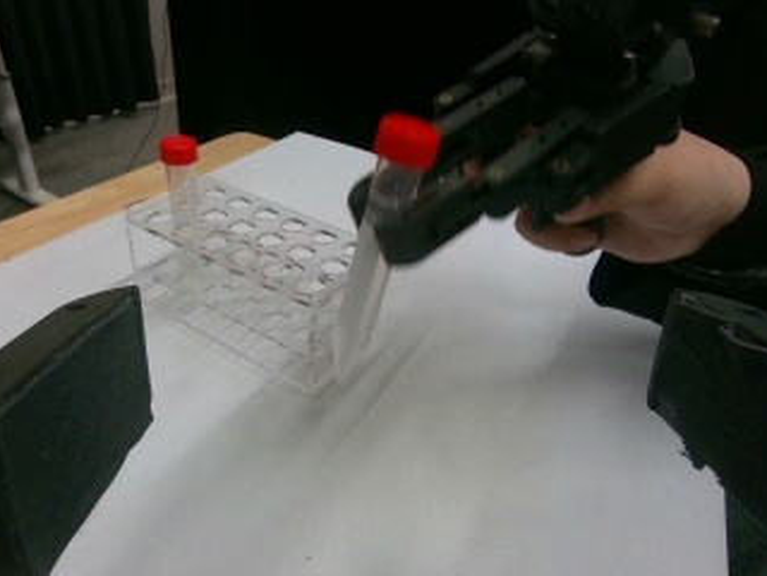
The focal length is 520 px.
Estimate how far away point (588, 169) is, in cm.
18.6
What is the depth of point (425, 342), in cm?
36.8
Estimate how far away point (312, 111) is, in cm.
133.7
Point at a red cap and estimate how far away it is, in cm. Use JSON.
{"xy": [408, 140], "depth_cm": 17.1}
